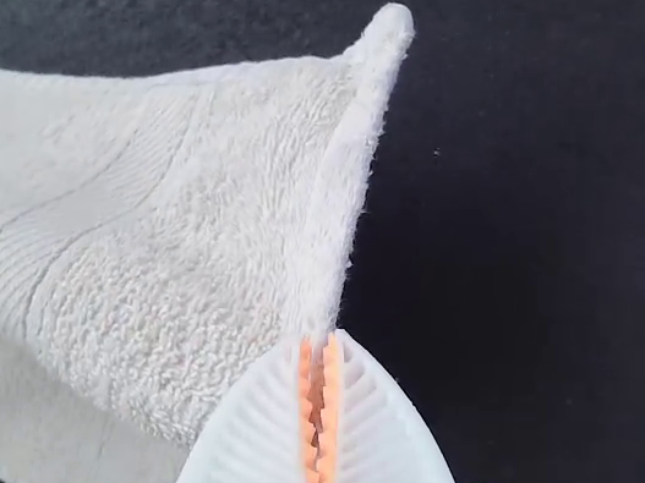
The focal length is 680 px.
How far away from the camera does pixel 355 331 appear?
196mm

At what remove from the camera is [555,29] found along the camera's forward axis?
20.3cm

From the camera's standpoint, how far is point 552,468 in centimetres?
17.8

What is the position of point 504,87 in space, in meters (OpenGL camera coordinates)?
(0.058, 0.049, -0.202)

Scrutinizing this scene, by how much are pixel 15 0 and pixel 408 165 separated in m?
0.195

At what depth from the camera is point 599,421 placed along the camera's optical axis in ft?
0.582

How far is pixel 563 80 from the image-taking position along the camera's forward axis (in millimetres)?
199

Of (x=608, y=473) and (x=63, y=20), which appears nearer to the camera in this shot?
(x=608, y=473)

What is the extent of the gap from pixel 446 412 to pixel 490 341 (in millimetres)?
24

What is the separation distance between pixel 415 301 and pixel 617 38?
113 mm

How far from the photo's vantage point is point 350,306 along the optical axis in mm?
198

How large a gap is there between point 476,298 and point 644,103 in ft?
0.284

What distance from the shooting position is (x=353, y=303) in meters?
0.198

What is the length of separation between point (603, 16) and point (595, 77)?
26 mm

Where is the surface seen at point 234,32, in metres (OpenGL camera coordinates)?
(-0.031, 0.074, -0.228)

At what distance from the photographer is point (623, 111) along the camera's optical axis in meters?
0.193

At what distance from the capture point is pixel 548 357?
18.4 cm

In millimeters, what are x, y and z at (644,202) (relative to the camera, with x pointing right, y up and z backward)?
(100, 12, -187)

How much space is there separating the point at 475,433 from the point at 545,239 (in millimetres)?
61
